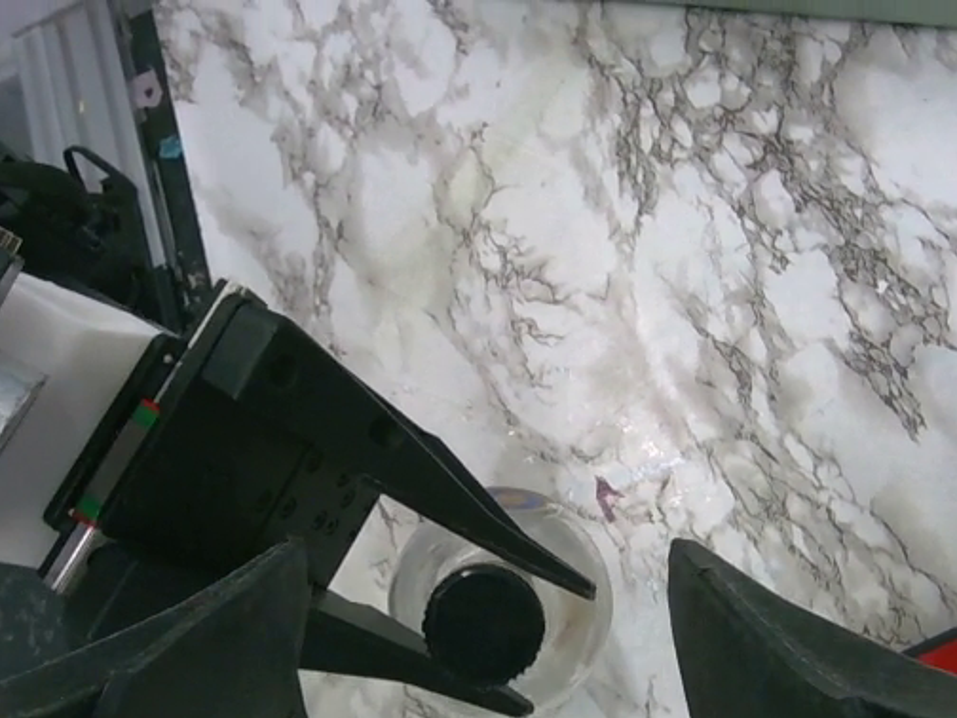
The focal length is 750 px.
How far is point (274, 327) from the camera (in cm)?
16.2
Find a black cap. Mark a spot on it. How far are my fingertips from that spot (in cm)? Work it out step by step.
Where the fingertips would meet: at (485, 559), depth ≈ 14.9 cm
Black cap: at (485, 625), depth ≈ 17.6 cm
Forward = object depth - fingertip depth = 17.6 - 14.9 = 2.7 cm
Right of the fingertips ≈ -0.1 cm
Down from the fingertips ≈ 1.9 cm
Distance = √(forward² + right² + down²) = √(2.7² + (-0.1)² + 1.9²) = 3.3 cm
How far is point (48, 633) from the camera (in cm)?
48.5
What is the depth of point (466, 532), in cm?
20.0
